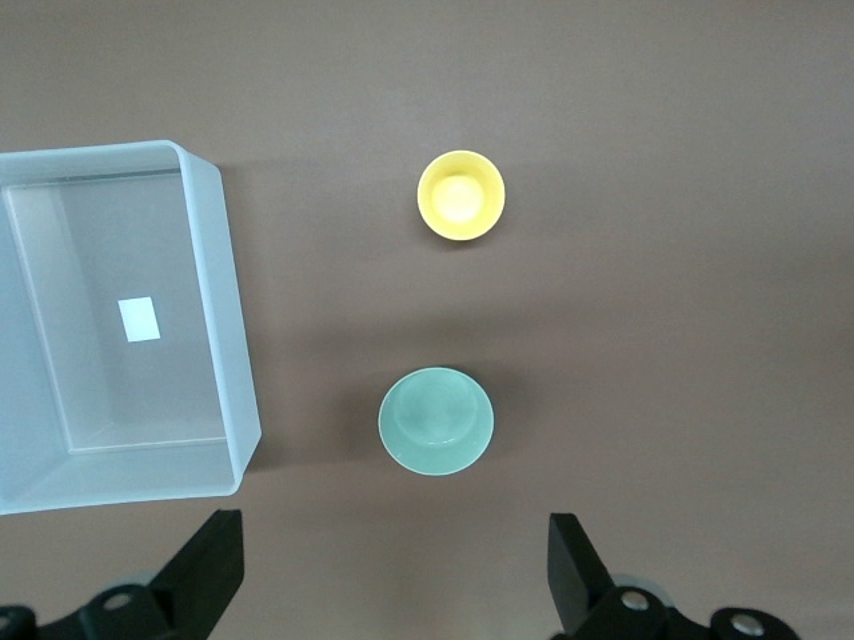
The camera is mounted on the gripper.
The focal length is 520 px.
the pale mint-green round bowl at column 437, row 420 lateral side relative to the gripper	Right
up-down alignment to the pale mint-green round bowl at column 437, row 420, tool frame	Down by 8 cm
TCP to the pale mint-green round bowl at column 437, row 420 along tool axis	42 cm
